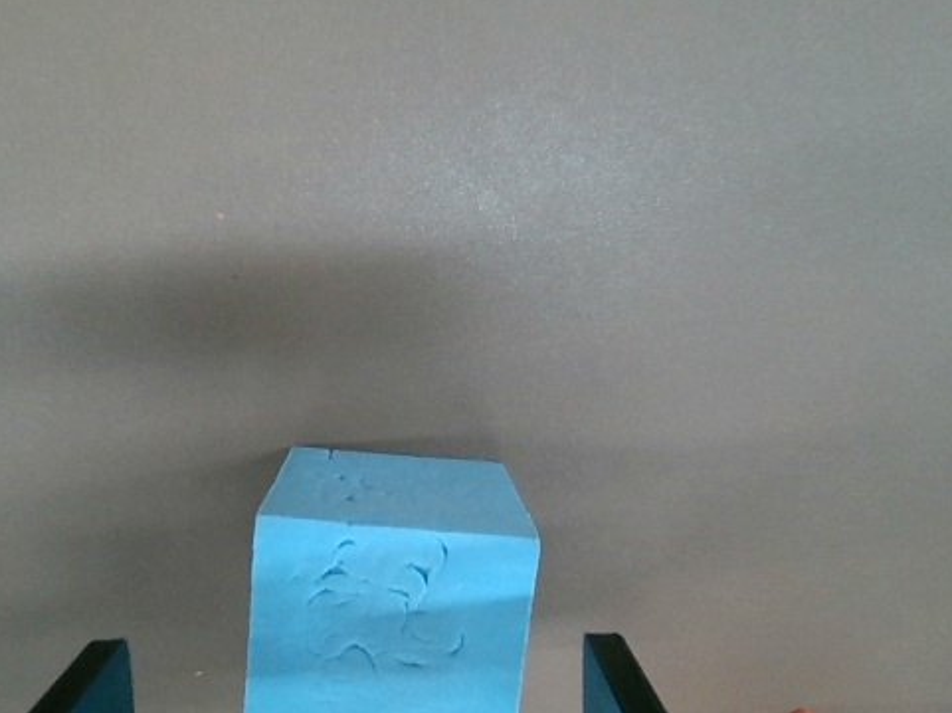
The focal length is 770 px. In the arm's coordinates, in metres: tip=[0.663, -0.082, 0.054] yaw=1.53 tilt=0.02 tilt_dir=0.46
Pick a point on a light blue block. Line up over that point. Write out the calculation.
Light blue block: pixel (396, 561)
Spot straight below the gripper: (358, 646)
Error right in the picture ≈ 0.008 m
Error up in the picture ≈ 0.018 m
Picture right, in the arm's axes = (cos(yaw), sin(yaw)) = (cos(1.53), sin(1.53)) = (0.041, 0.999)
Picture up, in the arm's axes = (-sin(yaw), cos(yaw)) = (-0.999, 0.041)
Move = error right × picture right + error up × picture up = 0.008 × (0.041, 0.999) + 0.018 × (-0.999, 0.041) = (-0.018, 0.009) m
Goal = tip + move = (0.663, -0.082) + (-0.018, 0.009) = (0.645, -0.073) m
Length of the move = √((-0.018)² + 0.009²) = 0.02012 m
Lined up to begin with (within 0.02 m)? 0.02012 ≥ 0.02, so no
